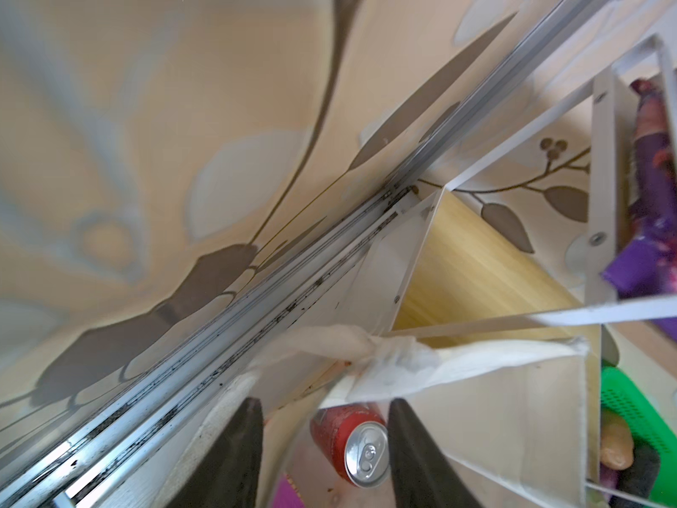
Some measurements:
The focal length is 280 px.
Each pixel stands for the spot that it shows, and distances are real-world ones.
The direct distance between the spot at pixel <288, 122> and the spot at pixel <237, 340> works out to 348 millimetres.
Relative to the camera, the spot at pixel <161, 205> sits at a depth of 89 millimetres.
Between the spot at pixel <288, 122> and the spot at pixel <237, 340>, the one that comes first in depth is the spot at pixel <288, 122>.
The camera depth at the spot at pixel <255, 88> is 76 millimetres.
